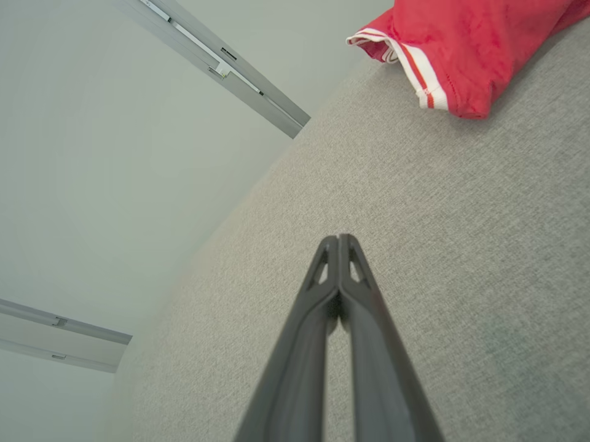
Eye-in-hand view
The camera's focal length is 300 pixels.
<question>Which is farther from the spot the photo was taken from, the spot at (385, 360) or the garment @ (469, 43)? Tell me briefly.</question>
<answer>Farther: the garment @ (469, 43)</answer>
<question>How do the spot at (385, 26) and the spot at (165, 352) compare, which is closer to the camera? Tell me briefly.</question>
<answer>The spot at (385, 26) is closer to the camera.</answer>
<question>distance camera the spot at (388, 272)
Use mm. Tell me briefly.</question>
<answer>Maybe 190 mm.</answer>
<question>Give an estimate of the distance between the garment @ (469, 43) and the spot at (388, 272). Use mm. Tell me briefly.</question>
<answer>approx 152 mm</answer>
